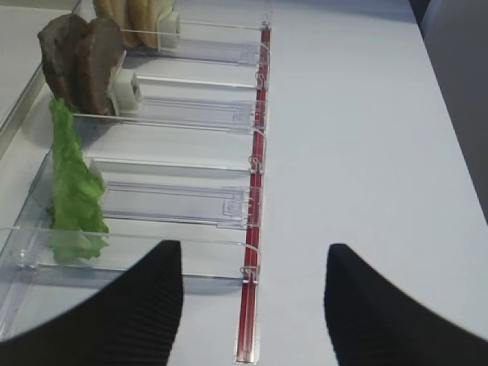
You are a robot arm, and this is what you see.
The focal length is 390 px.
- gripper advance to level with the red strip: 20.6 centimetres
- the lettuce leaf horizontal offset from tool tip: Left by 11.7 centimetres
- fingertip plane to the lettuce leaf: 13.0 centimetres
